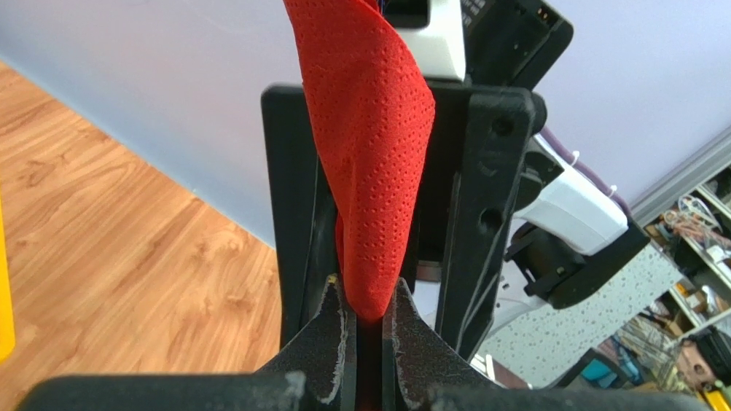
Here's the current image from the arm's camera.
- Say whether point [212, 340] is located less than 0.4m from the camera that shot this.
- Nope
- Please tell me the depth of the napkin seen at [366, 127] as seen from the camera.
- 0.107m
- Pick the farther one: point [503, 30] or point [103, 322].
- Point [103, 322]
- Please identify which of point [519, 294] and point [71, 76] is nearest the camera.
- Point [519, 294]
- What distance separates point [658, 231] from the camera?
- 4.387m
- Give the depth of point [267, 7] relative to the camera.
- 0.715m
